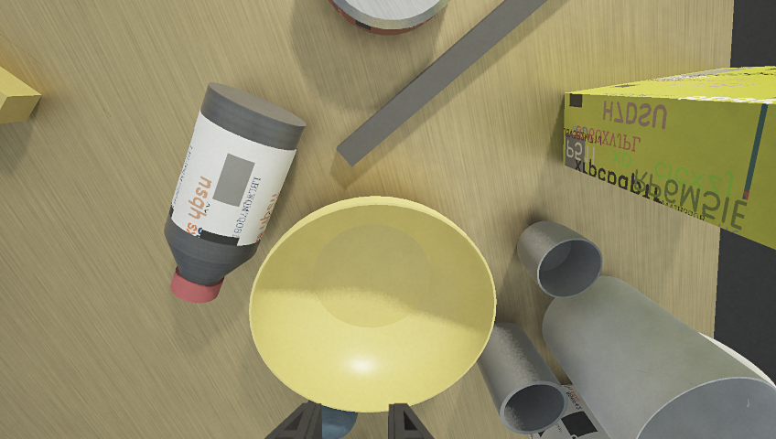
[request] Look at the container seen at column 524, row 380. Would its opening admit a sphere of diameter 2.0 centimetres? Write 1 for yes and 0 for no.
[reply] 1
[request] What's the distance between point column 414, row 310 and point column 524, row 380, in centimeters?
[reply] 9.1
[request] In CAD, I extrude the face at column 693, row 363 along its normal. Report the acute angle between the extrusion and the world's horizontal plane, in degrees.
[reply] 1
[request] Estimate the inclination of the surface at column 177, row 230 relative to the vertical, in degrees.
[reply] 57
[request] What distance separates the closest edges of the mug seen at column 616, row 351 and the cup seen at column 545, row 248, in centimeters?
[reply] 2.4
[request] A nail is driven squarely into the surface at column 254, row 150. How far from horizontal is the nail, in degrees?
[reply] 68
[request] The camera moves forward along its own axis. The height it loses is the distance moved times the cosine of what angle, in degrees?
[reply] 21
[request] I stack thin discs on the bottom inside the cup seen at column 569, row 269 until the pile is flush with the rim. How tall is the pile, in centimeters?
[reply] 3.4
